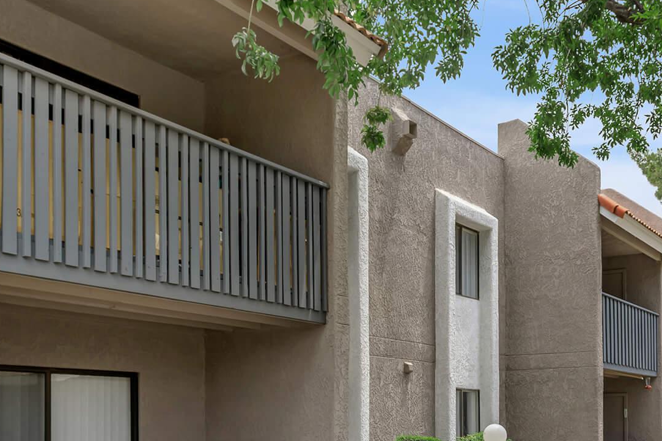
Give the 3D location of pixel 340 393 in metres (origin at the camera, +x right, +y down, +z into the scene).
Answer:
(0.10, 1.79, 8.88)

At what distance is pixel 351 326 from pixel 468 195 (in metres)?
4.42

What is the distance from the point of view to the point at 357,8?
8.71 m

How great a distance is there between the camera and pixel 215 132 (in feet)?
33.4

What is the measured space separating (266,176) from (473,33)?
2881mm

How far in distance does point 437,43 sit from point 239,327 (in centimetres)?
378

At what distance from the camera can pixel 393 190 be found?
43.1ft

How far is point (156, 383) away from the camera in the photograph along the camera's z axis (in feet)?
30.8

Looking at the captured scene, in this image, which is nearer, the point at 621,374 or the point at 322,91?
the point at 322,91

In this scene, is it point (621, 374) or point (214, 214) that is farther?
point (621, 374)

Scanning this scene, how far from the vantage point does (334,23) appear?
29.1ft

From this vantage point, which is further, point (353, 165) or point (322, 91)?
point (353, 165)

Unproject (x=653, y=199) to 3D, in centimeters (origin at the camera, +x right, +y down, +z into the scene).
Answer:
(1039, -73, 2707)

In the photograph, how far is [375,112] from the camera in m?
10.6

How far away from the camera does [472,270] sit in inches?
589

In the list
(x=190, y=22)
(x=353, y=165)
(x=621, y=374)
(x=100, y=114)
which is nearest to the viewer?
(x=100, y=114)

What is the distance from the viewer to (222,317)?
8.66 meters

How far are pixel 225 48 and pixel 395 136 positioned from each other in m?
4.29

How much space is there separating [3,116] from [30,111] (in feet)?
0.85

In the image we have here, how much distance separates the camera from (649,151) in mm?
25733

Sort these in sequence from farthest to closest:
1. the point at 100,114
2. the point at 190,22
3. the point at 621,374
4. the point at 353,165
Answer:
the point at 621,374, the point at 353,165, the point at 190,22, the point at 100,114

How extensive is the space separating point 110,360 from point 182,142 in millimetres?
2410

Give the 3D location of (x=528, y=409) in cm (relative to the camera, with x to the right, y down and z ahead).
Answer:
(354, 340, 1507)
